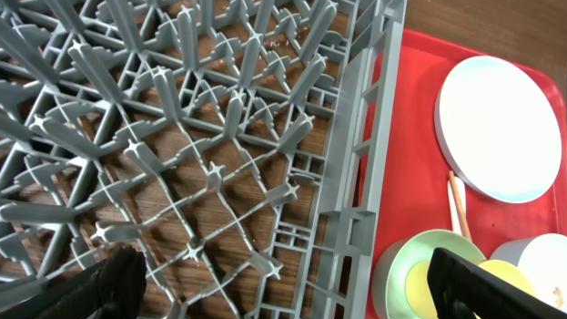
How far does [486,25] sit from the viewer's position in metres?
0.415

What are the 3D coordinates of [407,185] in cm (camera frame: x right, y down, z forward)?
(13.8, 2.9, 32.5)

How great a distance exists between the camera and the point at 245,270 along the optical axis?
0.864 feet

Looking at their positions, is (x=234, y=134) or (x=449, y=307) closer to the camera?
(x=449, y=307)

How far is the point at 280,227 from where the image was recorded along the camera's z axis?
28.0 cm

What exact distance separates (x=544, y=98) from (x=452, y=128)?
0.146 m

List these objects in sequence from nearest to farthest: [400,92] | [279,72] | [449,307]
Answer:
[449,307], [279,72], [400,92]

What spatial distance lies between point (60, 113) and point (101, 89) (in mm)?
40

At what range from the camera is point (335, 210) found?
244mm

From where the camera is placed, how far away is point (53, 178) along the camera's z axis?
0.244m

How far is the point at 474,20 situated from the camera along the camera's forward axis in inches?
16.20

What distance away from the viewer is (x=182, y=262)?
253 mm

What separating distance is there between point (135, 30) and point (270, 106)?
133 millimetres

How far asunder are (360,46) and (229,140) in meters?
0.174

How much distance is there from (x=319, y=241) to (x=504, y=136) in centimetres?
28.5

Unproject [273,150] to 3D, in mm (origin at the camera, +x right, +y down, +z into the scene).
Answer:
(-9, -8, 285)

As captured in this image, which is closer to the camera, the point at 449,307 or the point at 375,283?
the point at 449,307

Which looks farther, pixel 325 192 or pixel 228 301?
pixel 325 192

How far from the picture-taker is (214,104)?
0.924ft

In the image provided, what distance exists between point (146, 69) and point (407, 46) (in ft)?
0.984

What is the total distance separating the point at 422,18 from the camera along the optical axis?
38.8 cm

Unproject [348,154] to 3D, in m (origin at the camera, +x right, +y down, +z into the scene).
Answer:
(0.056, -0.004, 0.255)

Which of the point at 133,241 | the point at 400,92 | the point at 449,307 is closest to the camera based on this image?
the point at 449,307
